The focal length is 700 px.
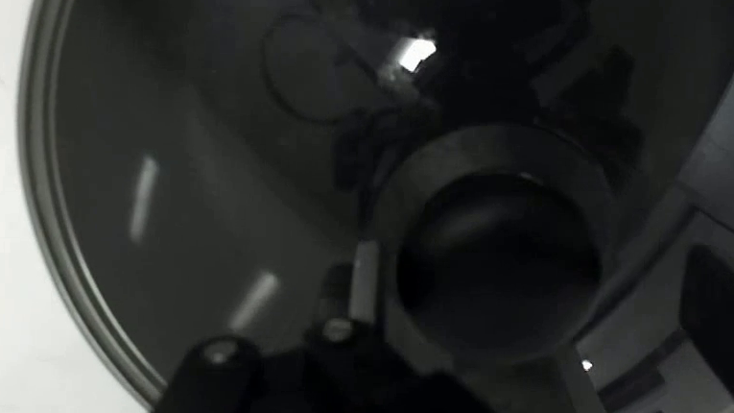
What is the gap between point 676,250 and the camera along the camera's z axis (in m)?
0.26

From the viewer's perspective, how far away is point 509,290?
162mm

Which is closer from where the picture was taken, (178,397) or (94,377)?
(178,397)

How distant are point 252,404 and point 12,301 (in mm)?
300

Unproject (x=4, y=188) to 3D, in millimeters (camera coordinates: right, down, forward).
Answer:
(-168, -8, 338)

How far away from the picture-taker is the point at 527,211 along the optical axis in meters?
0.16

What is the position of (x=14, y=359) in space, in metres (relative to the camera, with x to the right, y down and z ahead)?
(-0.183, 0.080, 0.378)

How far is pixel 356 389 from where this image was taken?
0.11 meters

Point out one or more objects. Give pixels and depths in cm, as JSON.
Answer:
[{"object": "knob", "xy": [498, 265], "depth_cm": 16.0}]

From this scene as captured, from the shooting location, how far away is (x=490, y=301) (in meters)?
0.16

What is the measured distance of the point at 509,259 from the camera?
160 mm

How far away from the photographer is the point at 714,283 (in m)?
0.14

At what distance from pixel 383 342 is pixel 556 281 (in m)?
0.06

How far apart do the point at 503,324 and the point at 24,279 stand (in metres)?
0.28

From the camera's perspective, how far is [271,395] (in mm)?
114

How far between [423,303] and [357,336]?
0.05 m

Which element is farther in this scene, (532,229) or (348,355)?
(532,229)
